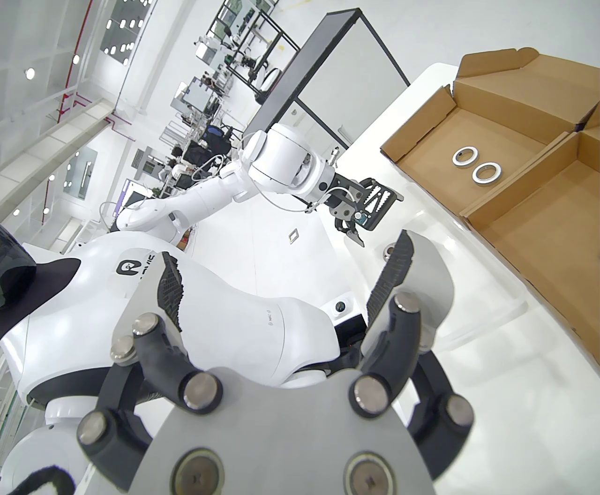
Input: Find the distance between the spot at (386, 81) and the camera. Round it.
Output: 92 cm.
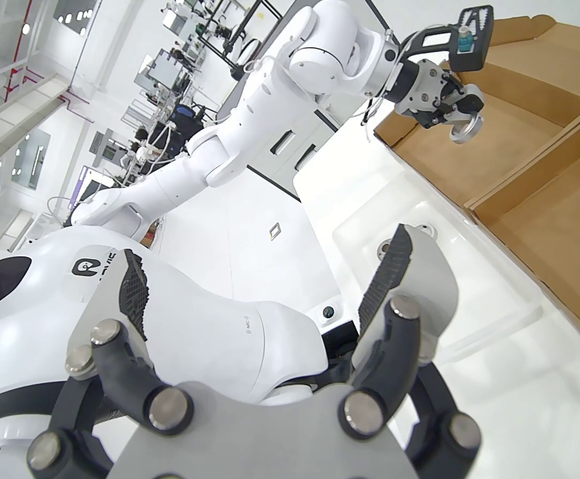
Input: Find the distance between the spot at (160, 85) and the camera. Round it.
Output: 375 cm.
